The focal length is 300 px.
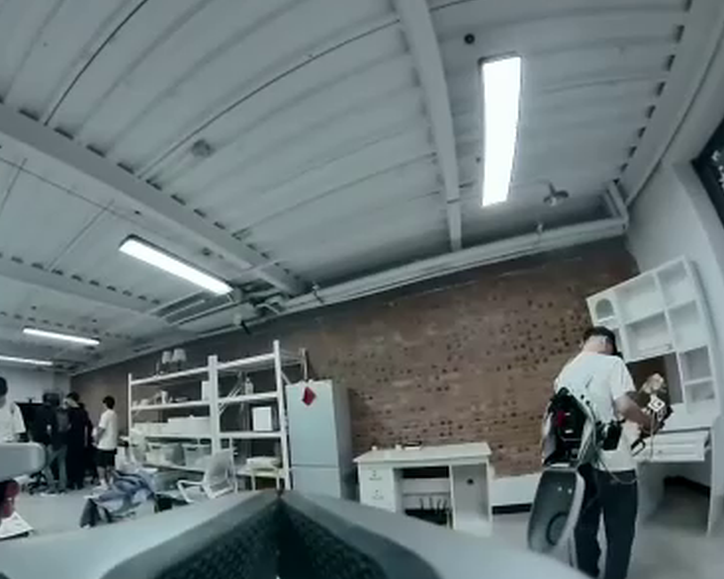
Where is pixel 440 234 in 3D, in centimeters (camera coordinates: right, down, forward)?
(85.8, -61.0, 339.3)

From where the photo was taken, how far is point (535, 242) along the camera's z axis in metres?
3.010

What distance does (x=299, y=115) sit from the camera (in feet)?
5.833

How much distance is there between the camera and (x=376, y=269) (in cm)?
398.8

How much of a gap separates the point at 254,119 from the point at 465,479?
11.309 ft

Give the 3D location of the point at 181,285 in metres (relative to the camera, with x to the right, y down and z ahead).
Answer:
(-2.255, -0.121, 3.338)

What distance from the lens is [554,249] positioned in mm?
3275

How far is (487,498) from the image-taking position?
89.91 inches

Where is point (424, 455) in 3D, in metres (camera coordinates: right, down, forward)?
(0.643, 1.503, 2.553)

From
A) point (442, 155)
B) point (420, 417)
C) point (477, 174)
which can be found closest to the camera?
point (442, 155)

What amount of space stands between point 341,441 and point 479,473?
1407 millimetres

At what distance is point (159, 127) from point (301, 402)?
2669 millimetres

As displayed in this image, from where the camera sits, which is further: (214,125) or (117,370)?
(117,370)

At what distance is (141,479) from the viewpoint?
155.7cm

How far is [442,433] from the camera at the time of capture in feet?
9.766

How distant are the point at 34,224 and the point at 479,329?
14.708 feet

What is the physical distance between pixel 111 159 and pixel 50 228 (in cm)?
112.9

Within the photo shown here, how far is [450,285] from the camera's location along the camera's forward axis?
348.6cm

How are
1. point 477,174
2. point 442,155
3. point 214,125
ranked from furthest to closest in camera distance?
point 477,174 → point 442,155 → point 214,125

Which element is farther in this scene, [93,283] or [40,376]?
[40,376]

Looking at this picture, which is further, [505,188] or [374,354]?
[374,354]

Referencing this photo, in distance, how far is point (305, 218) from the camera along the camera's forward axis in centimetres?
275.2

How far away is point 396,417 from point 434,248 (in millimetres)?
2011
